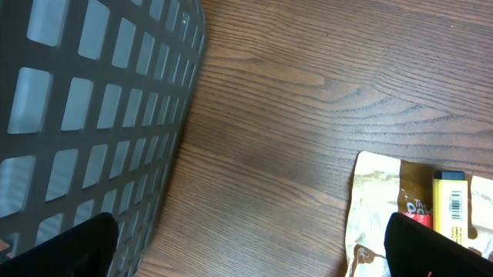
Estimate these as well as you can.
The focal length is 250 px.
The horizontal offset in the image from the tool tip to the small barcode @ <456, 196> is 0.19 m to the right.
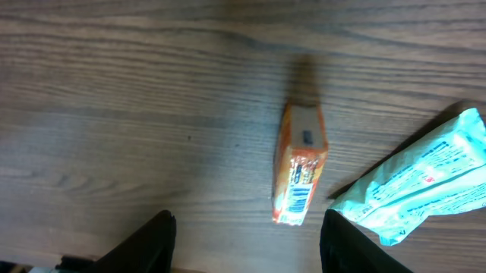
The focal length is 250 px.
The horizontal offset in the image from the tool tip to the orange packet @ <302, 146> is 0.03 m to the right.
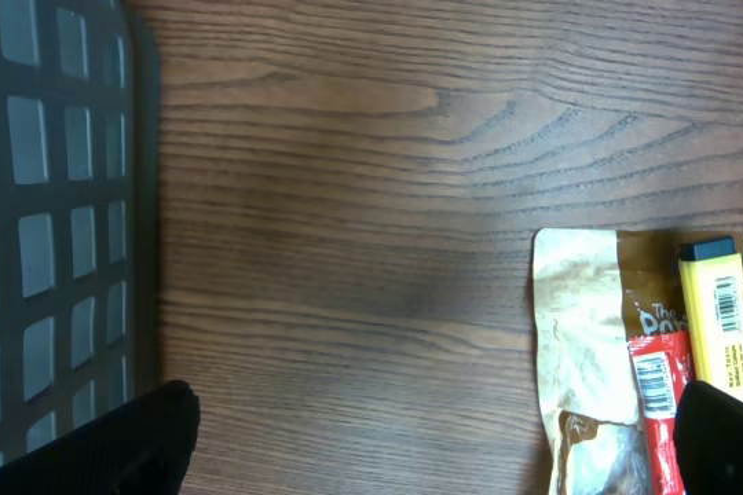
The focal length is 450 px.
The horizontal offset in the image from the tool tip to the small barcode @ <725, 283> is 0.14 m to the right.
